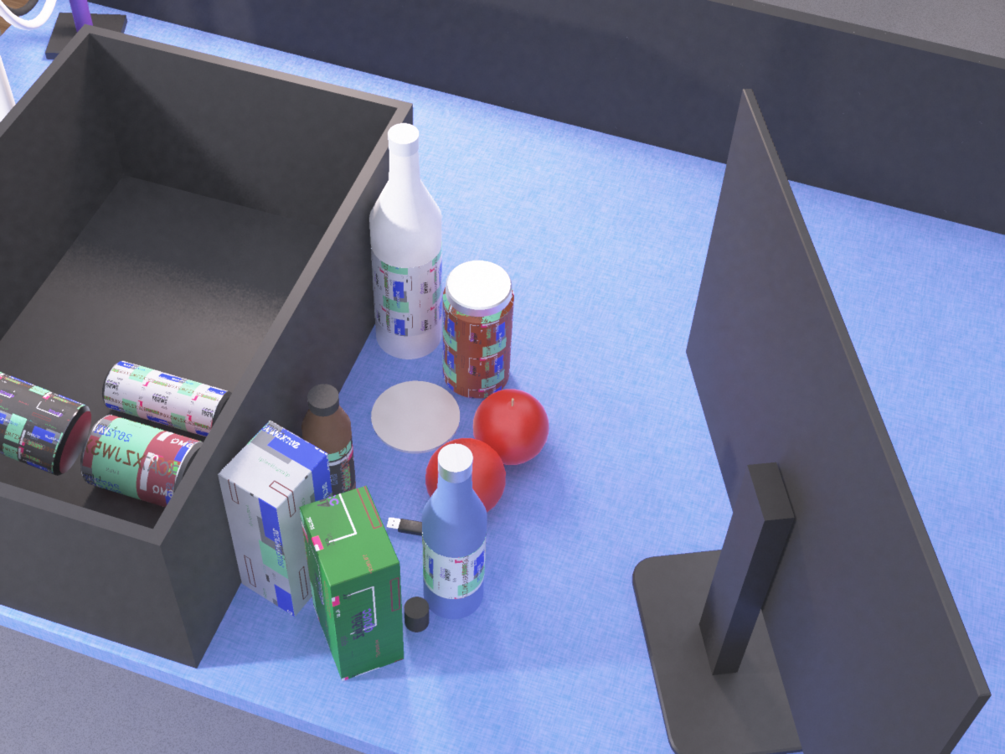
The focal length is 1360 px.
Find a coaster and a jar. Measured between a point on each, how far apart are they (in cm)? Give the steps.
Coaster: at (415, 416), depth ~ 148.8 cm
Jar: at (477, 328), depth ~ 141.4 cm
Difference in the image plane ~ 11.6 cm
Depth difference = 148.8 - 141.4 = 7.4 cm
Straight-line distance = sqrt(difference in the image plane**2 + depth difference**2) = sqrt(11.6**2 + 7.4**2) = 13.8 cm
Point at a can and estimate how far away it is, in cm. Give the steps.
Location: (163, 398)
Opposite edges: (157, 422), (171, 375)
Span in the image = sqrt((171 - 157)**2 + (422 - 375)**2) = 49 px
True span ~ 5.2 cm
Depth = focal length * true span / span in the image = 1360 * 5.2 / 49 = 144.3 cm
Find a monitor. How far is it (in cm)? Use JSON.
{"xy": [798, 519], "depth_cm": 108.7}
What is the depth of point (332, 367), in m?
1.458
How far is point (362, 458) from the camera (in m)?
1.455
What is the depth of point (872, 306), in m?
1.622
